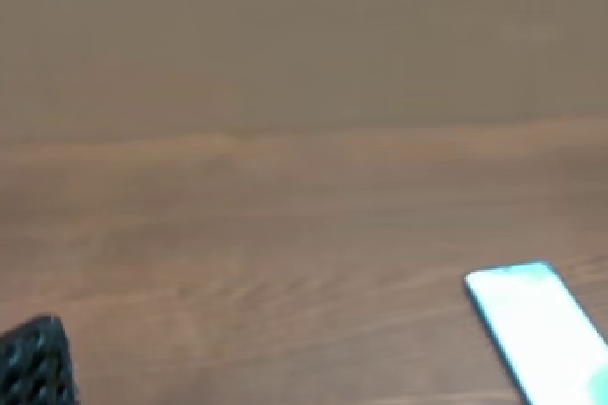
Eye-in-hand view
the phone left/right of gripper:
right
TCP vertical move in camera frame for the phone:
down
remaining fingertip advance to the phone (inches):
7
